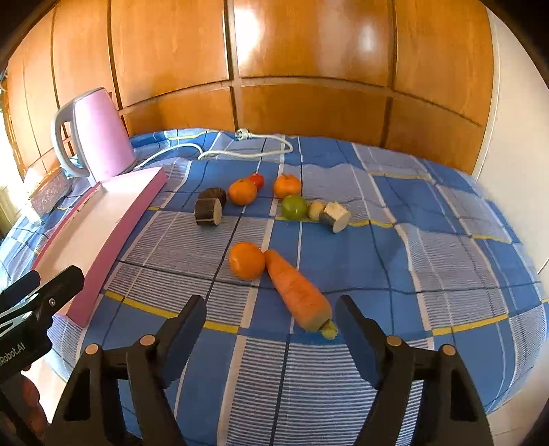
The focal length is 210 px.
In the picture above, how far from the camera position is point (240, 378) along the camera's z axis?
133 millimetres

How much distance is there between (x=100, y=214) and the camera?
295 mm

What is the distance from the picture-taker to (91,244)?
0.24 metres

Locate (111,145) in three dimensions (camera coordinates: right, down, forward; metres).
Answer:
(-0.357, -0.211, 0.341)

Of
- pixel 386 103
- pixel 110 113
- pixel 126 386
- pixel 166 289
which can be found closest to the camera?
pixel 126 386

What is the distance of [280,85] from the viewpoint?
1.333 ft

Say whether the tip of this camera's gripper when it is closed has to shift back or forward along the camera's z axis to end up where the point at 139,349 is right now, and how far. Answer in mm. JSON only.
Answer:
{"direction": "back", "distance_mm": 68}

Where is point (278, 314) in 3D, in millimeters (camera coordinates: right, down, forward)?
(8, 65, 173)

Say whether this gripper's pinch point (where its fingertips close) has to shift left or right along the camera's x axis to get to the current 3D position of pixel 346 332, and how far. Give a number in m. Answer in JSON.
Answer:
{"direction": "right", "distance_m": 0.037}

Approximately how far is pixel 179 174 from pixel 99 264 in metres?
0.23

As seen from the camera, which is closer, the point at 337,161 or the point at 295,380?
the point at 295,380

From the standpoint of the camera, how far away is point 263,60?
1.189 ft

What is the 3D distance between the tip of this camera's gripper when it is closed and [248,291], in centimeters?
6.6

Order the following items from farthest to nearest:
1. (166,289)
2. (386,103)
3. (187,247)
(386,103), (187,247), (166,289)

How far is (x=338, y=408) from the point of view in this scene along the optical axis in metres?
0.11

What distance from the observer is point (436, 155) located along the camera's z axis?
17.41 inches

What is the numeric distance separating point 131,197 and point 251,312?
0.31 meters

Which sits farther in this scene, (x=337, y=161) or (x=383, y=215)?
(x=337, y=161)

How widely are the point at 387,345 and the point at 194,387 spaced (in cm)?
14.0

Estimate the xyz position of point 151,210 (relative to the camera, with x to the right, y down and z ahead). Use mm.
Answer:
(-183, -44, 290)

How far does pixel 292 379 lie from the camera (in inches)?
5.18

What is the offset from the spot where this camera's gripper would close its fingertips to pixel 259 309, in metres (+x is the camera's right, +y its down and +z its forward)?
(-0.010, 0.025, 0.048)

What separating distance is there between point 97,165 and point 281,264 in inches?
18.38

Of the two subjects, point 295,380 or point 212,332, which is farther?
point 212,332

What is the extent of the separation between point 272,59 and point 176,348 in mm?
544

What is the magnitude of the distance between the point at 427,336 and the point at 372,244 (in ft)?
0.41

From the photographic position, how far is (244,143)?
1.455 feet
